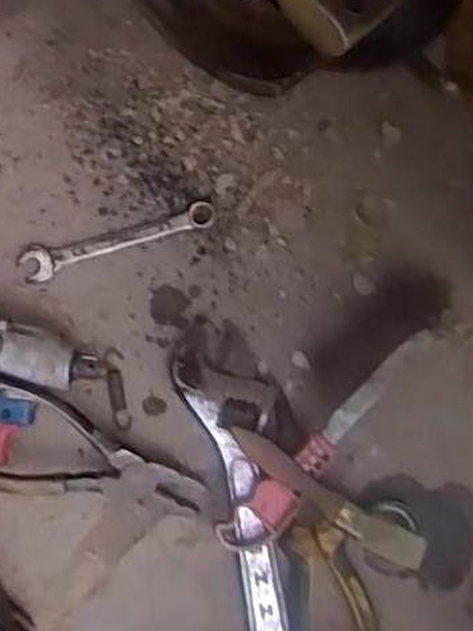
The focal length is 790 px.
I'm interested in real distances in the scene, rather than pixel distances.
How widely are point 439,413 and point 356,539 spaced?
10.7cm

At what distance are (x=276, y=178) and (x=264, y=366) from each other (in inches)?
5.46

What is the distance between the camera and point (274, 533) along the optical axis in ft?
1.761

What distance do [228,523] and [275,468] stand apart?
5.0cm

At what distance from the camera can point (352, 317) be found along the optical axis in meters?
0.566

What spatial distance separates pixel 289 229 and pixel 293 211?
1.4cm

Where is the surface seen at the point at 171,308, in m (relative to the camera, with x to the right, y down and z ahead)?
(-0.047, -0.006, 0.570)

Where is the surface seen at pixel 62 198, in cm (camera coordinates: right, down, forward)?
(-12.9, -8.7, 57.5)

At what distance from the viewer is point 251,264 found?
22.78 inches

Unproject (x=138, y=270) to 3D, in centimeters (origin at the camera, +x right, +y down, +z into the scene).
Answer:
(-7.2, -3.3, 57.1)

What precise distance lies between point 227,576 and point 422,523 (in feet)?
0.453

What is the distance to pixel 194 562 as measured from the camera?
1.810 ft

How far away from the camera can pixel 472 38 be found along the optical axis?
0.878 ft

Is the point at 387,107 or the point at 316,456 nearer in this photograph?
the point at 316,456

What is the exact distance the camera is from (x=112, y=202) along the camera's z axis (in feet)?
1.892

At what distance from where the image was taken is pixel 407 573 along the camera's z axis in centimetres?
56.3

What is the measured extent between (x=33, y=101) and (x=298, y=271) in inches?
9.42

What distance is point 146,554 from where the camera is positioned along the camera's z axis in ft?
1.819

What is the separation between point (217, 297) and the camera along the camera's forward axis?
0.573 m
